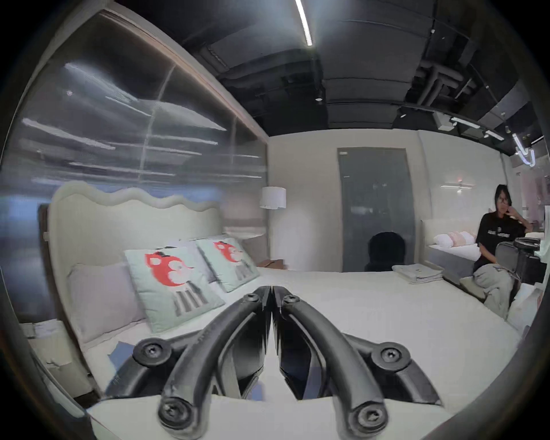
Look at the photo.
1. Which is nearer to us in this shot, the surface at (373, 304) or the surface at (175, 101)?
The surface at (373, 304)
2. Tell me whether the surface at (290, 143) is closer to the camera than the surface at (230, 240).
No
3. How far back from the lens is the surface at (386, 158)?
2.49 m
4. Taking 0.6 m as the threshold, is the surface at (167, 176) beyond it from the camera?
Yes
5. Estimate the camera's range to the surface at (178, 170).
1.20 m
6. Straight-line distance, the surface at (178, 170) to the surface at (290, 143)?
2.50 m
